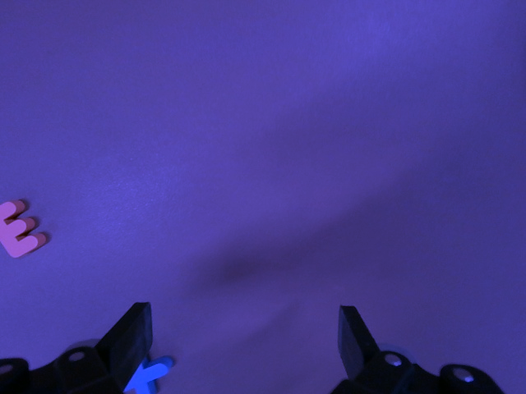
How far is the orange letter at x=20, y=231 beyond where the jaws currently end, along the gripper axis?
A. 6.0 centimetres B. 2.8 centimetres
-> B.
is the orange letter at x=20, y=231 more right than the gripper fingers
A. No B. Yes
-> A.
